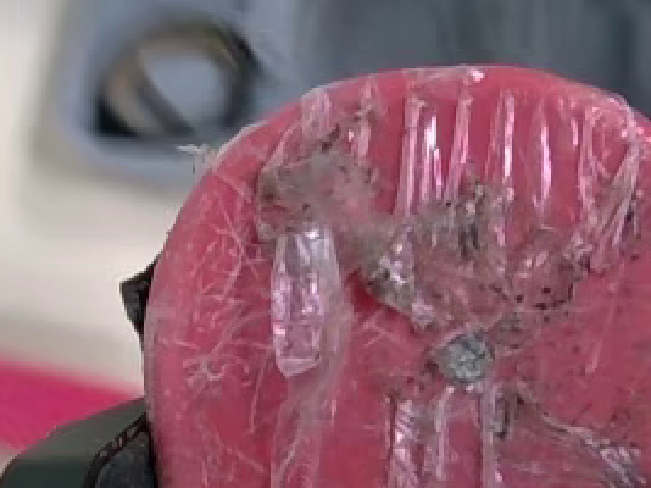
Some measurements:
Report the depth value at the red tape measure at (x=457, y=398). In centimetres, please. Roughly is fine. Answer: 9 cm.
Tell me how far it is between the red tape measure at (x=457, y=398) and the spot at (x=47, y=23). In centimetres, please. Roughly is fine. Answer: 22 cm.
What's the distance to the spot at (x=47, y=23) from the camera position (centimetres)? Roughly is fine. Answer: 28 cm.
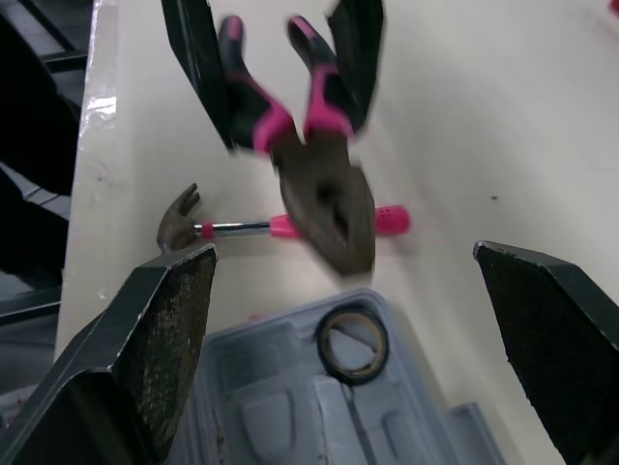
Report the depth value at the spot at (x=365, y=261). In centimetres, please. Roughly is fine. Answer: 11 cm.
Tell me how far it is between the tape roll at (x=327, y=342) and the spot at (x=351, y=196). In centimetres, please. Roughly is fine. Answer: 13 cm.
What's the distance to the tape roll at (x=327, y=342) from the camera position (centimetres)? Roughly is fine. Answer: 22 cm.
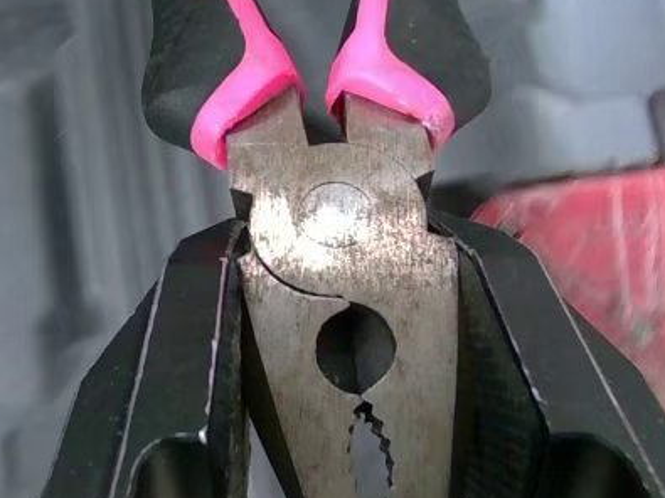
Report the depth value at the spot at (x=561, y=37). In centimetres, please. Roughly is fine. Answer: 13 cm.
Tell me how far it is between the spot at (x=174, y=391) and the pink-and-black pliers at (x=340, y=298). In centimetres, please. Roughly is fine. Answer: 2 cm.
What's the distance to the pink-and-black pliers at (x=340, y=298) from the camera position (centimetres)? Roughly is fine. Answer: 8 cm.
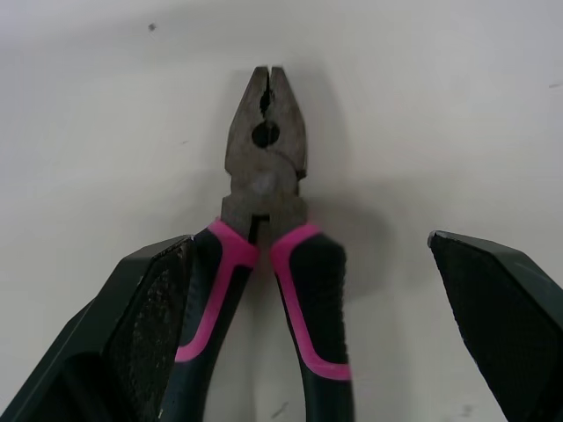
Report the depth value at the pliers at (x=263, y=177). In centimetres, please. Roughly is fine. Answer: 11 cm.
Tell me how far it is between the spot at (x=263, y=79) and the pliers at (x=263, y=177). In centimetres, please. Roughly is fine. Answer: 4 cm.
What's the distance to the spot at (x=241, y=136) from the camera position (centimetres)? Roughly is fine. Answer: 11 cm.
